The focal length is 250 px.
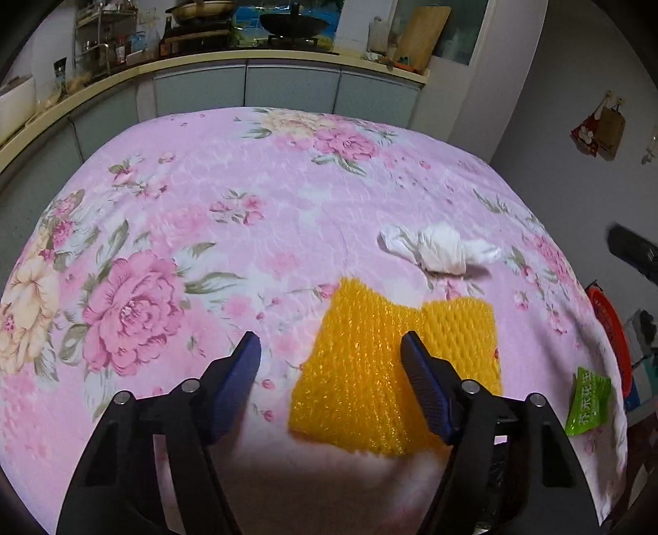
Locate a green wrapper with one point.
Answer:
(589, 400)

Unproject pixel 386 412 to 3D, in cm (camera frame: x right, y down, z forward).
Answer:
(2.6, 6.1, 9.8)

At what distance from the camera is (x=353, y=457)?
0.09 meters

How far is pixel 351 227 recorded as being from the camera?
0.18m

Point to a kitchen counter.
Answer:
(246, 54)

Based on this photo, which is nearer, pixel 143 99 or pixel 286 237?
pixel 286 237

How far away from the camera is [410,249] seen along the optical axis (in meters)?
0.18

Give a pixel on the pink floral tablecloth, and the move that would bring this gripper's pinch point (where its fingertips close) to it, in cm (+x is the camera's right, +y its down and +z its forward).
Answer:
[206,205], offset (-9.2, -8.6, 4.0)

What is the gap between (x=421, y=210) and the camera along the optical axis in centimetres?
21.7

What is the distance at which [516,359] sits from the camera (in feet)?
0.44

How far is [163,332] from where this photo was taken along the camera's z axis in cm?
11.0

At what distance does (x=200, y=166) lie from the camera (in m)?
0.20

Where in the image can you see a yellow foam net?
(371, 370)

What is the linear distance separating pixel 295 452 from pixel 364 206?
0.588 feet

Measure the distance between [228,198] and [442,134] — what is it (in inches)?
38.76

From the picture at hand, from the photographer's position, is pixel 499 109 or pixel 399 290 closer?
pixel 399 290

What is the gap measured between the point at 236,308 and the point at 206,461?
9.2 centimetres

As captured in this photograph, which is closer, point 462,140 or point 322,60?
point 322,60

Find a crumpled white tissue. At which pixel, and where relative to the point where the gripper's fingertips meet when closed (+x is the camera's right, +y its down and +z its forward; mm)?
(441, 250), offset (79, -51, 33)

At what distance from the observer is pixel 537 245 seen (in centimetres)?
23.2

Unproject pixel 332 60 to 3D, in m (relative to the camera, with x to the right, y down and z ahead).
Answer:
(0.016, -0.808, 0.709)

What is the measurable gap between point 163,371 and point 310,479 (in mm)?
85
